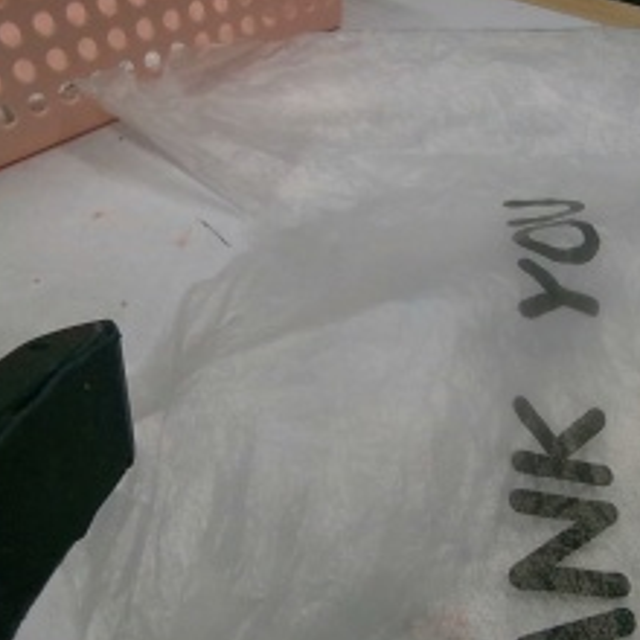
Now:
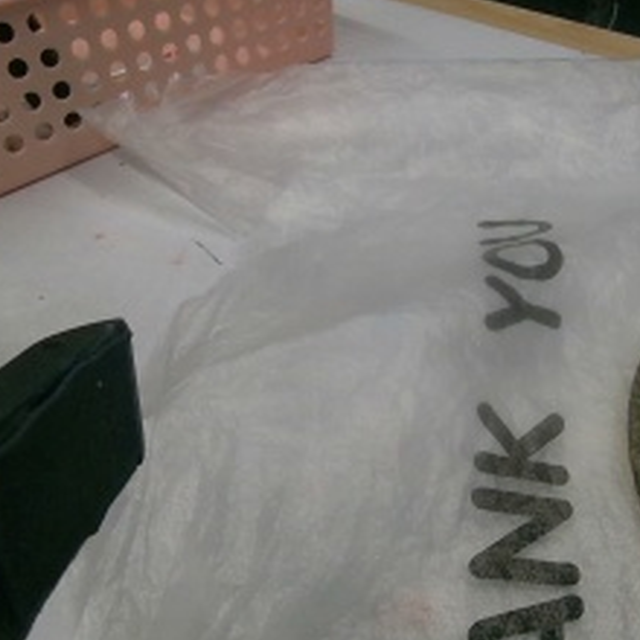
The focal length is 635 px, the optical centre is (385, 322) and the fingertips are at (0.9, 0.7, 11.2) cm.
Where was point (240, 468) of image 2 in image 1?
[259, 469]
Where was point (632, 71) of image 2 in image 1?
out of view
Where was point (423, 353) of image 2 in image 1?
[454, 342]
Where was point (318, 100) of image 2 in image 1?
[329, 71]
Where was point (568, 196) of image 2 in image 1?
[599, 174]
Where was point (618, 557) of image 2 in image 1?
out of view
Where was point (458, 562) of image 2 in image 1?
[496, 572]
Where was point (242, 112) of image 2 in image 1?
[249, 83]
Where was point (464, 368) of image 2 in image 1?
[498, 358]
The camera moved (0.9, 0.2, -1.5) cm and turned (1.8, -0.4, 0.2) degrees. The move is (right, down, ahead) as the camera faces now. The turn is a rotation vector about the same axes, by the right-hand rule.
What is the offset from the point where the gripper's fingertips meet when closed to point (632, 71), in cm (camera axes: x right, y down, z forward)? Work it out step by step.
Match in image 1: out of view, so can't triangulate
Depth ≈ 31.1 cm
Right of the camera = (x - centre x) × depth / focal length = (632 - 385) × 31.1 / 635 = 12.1 cm
Down from the camera = (y - centre y) × depth / focal length = (71 - 322) × 31.1 / 635 = -12.3 cm
From the fingertips = (right, down, depth) - fingertips = (12.1, -12.3, 31.1) - (0.9, 0.7, 11.2) = (11.2, -13.0, 19.9) cm
Would the fingertips close on that exact spot? no
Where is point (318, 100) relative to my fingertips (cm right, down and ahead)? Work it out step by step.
Match in image 1: (329, 71)
Lens distortion: small
Without the rotation = (329, 71) rotated by (-1.8, 0.4, -0.2) degrees = (333, 94)
Disparity in x = 333 - 318 = 15 px
Pixels from centre = 333 - 385 = -52 px
Depth = (focal length × move right - pixels from centre × move ahead) / disparity = (635 × 0.9 - (-52) × (-1.5)) / 15 = (571.5 - 78) / 15 = 493.5 / 15 = 32.9 cm
Right of the camera = (x - centre x) × depth / focal length = (318 - 385) × 32.9 / 635 = -3.5 cm
Down from the camera = (y - centre y) × depth / focal length = (100 - 322) × 32.9 / 635 = -11.5 cm
From the fingertips = (right, down, depth) - fingertips = (-3.5, -11.5, 32.9) - (0.9, 0.7, 11.2) = (-4.4, -12.2, 21.7) cm
Would the fingertips close on that exact spot? no
